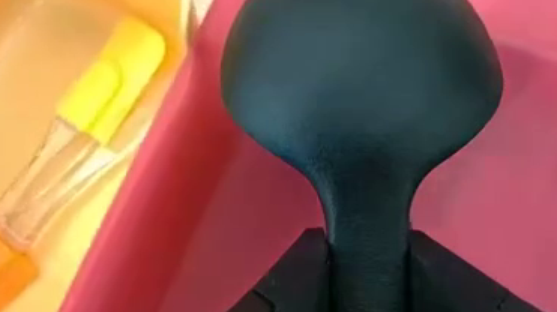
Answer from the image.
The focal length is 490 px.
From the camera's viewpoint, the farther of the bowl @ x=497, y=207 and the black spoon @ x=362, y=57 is the bowl.
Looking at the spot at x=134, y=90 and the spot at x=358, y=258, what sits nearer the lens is the spot at x=358, y=258.
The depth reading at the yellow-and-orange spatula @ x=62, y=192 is 248 mm.
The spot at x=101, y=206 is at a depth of 242 mm.
